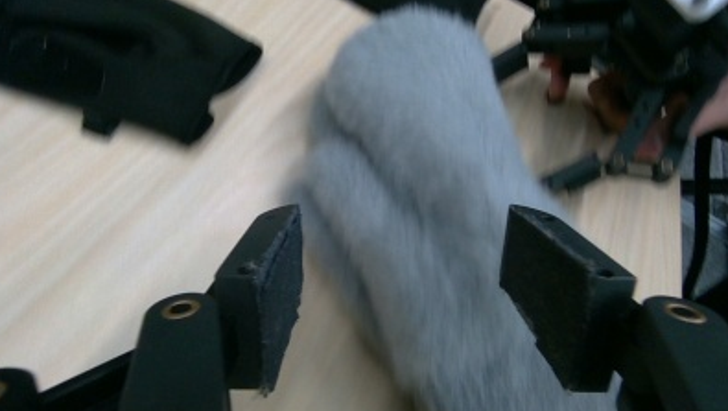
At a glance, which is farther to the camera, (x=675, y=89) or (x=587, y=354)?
(x=675, y=89)

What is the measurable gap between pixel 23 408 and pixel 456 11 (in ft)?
1.053

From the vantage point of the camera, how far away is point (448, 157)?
0.560 feet

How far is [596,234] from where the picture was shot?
24.8 centimetres

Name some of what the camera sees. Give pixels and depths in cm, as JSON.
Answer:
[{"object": "grey mitten", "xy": [421, 155], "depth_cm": 17.4}]

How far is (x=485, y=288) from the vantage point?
0.515ft

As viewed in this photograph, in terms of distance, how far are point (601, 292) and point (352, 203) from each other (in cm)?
12.2

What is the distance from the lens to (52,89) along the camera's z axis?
198mm

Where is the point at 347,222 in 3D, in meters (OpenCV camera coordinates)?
(-0.007, 0.007, 0.179)

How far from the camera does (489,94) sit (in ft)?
0.645

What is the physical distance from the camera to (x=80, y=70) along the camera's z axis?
0.660 feet

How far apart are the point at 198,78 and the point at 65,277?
114 mm

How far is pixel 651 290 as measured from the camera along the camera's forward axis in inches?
9.37

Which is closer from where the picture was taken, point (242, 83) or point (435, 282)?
point (435, 282)

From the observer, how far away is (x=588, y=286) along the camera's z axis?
0.070 meters

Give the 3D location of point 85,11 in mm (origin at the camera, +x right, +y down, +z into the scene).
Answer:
(-147, -102, 213)

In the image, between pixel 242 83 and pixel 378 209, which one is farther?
pixel 242 83

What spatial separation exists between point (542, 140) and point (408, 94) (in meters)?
0.140
